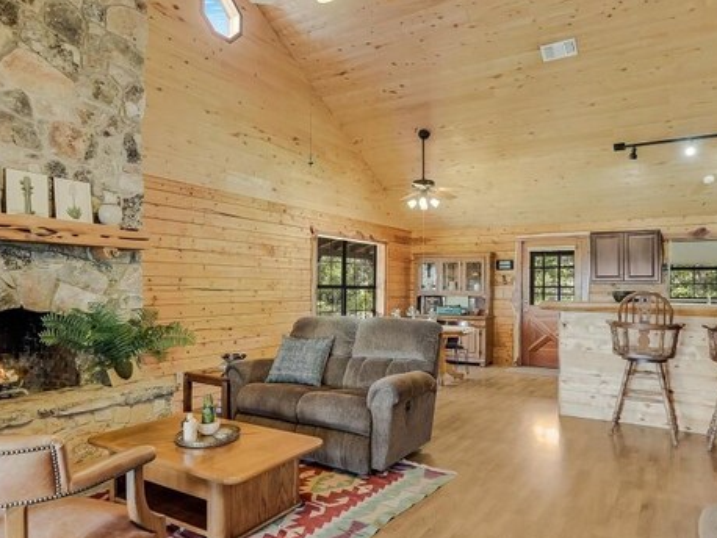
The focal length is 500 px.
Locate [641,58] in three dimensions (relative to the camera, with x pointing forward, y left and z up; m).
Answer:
(4.60, -2.60, 1.93)

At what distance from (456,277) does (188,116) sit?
16.5ft

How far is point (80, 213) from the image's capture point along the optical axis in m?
3.98

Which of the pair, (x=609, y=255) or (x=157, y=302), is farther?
(x=609, y=255)

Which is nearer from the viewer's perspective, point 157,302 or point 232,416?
point 232,416

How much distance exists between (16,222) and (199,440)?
6.60 ft

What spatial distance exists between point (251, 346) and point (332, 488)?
2.84m

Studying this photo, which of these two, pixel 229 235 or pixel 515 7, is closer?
pixel 515 7

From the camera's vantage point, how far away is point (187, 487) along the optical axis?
2498 mm

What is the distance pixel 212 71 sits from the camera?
5.00m

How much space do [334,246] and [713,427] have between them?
4928 millimetres

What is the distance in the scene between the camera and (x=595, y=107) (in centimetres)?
526

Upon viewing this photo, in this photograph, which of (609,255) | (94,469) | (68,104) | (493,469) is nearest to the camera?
(94,469)

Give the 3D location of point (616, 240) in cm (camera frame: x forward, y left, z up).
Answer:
(707, -371, 41)

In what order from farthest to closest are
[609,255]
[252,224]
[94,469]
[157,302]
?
[609,255]
[252,224]
[157,302]
[94,469]

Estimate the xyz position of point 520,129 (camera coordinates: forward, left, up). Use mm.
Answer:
(5890, -1904, 1629)

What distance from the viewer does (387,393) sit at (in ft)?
10.6

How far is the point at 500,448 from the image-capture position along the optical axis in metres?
3.85

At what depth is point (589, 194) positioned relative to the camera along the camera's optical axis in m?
6.77

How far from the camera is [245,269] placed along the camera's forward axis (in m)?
5.63

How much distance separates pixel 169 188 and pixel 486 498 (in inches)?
151

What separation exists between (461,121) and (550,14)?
1720mm

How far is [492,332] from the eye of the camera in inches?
324
